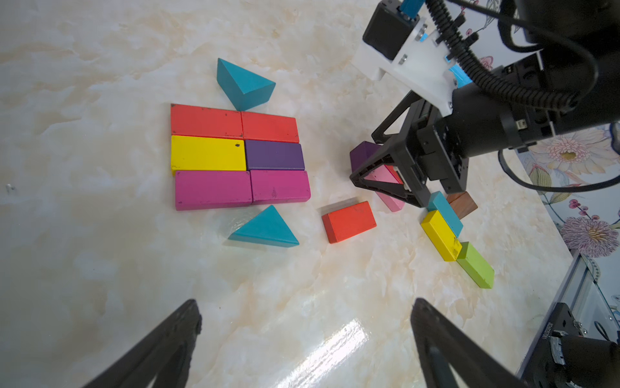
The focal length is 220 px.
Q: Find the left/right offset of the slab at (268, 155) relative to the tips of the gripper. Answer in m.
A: 0.039 m left or so.
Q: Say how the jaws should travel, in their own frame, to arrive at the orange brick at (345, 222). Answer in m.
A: The gripper should go 0.041 m right, 0.047 m down and 0.130 m forward.
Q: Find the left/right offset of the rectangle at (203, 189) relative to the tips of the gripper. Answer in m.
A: 0.086 m left or so.
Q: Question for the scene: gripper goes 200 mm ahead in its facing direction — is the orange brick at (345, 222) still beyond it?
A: no
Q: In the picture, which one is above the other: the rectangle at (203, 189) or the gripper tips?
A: The rectangle at (203, 189) appears above the gripper tips in the picture.
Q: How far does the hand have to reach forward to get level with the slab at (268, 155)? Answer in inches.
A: Close to 5.7 in.
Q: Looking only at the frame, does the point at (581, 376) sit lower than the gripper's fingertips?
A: Yes.
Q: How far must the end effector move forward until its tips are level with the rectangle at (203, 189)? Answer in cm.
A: 9.9 cm ahead.
